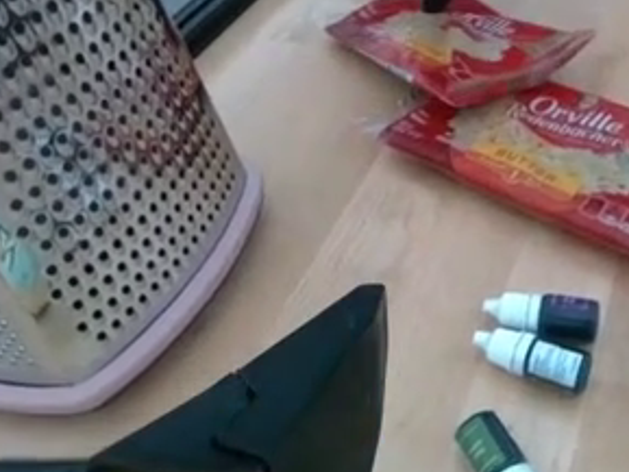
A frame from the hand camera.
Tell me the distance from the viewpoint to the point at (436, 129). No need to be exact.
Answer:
about 0.38 meters
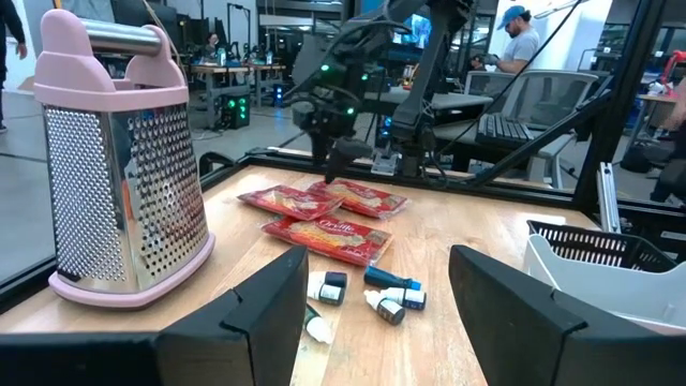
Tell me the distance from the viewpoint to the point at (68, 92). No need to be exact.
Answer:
about 0.27 meters
